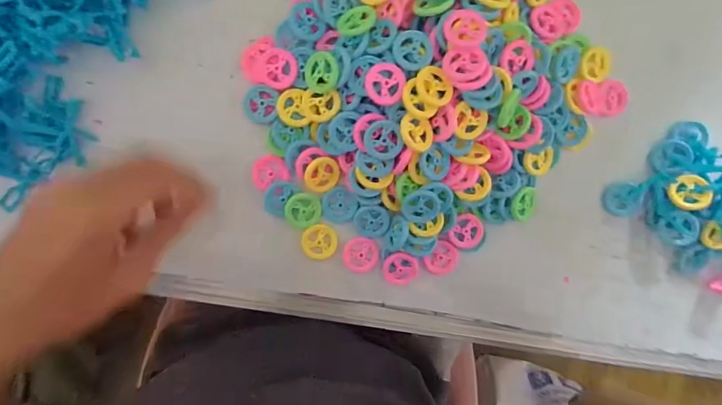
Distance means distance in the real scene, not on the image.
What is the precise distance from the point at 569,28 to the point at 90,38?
1.207 ft

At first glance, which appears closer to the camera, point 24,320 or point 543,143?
point 24,320

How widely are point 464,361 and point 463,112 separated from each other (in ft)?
1.307

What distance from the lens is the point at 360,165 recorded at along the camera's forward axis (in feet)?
1.042

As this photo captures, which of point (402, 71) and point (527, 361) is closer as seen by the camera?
point (402, 71)

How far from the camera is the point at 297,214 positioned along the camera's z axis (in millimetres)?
335

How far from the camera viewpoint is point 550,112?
33.2 centimetres

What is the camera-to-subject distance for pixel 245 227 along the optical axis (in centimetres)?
48.1

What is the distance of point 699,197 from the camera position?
0.346m

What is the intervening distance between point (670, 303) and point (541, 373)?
480 millimetres

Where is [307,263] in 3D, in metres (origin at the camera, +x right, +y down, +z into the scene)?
(-0.065, 0.075, 0.509)

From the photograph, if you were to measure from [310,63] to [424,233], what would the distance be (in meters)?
0.160

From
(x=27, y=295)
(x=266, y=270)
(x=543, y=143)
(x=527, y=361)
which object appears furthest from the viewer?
(x=527, y=361)

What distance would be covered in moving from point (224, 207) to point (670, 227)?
434 mm

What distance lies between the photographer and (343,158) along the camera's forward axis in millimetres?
333

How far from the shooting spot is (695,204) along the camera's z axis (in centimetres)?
34.5

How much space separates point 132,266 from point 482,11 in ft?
0.951

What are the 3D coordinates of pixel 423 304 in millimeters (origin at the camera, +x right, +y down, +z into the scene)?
(73, 118, 483)

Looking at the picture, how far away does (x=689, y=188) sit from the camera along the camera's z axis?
0.348 metres

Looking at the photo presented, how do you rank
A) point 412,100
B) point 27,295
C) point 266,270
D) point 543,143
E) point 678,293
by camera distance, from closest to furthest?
point 27,295
point 412,100
point 543,143
point 678,293
point 266,270

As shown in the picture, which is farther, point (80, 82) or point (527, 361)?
point (527, 361)

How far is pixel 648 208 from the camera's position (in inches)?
14.40

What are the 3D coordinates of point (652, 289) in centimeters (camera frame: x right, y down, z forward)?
(26.3, 7.9, 38.0)
